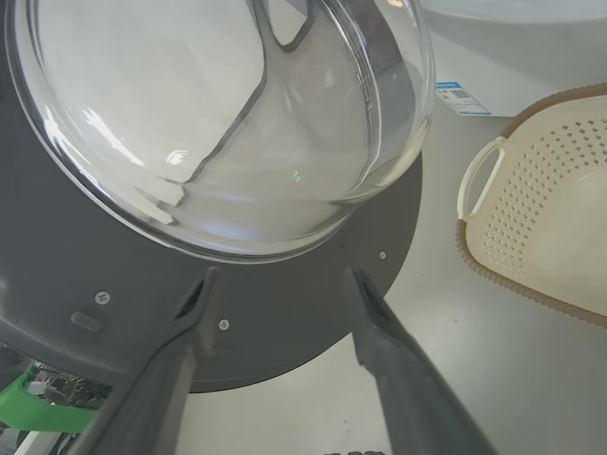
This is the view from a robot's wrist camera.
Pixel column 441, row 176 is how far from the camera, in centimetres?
It's roughly 59.1 centimetres from the lens.
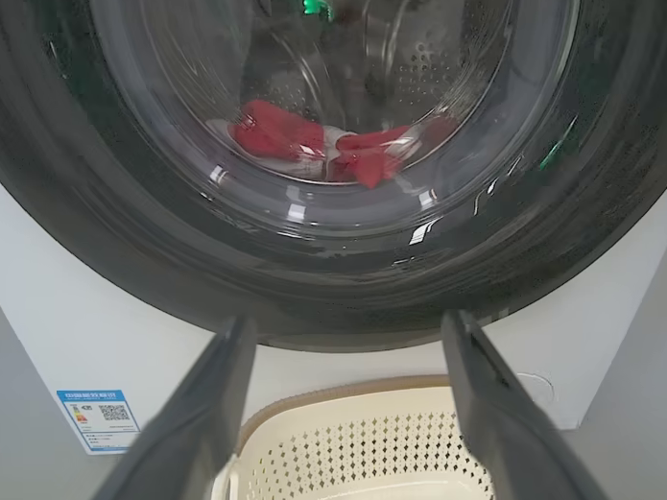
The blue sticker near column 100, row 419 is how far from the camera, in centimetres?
It's roughly 47.0 centimetres from the lens.
